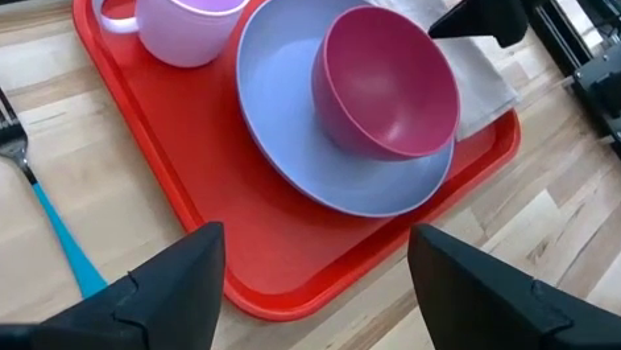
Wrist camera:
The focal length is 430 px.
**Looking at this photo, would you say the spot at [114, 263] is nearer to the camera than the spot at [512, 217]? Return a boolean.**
True

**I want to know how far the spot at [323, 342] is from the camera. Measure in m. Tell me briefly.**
The spot at [323, 342] sits 0.374 meters from the camera.

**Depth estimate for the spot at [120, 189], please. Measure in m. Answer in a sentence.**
From the look of it, the spot at [120, 189] is 0.334 meters from the camera.

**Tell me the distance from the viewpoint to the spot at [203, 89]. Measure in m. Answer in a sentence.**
The spot at [203, 89] has a depth from the camera of 0.392 meters.

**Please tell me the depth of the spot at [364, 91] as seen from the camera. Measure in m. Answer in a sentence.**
The range from the camera to the spot at [364, 91] is 0.443 meters.

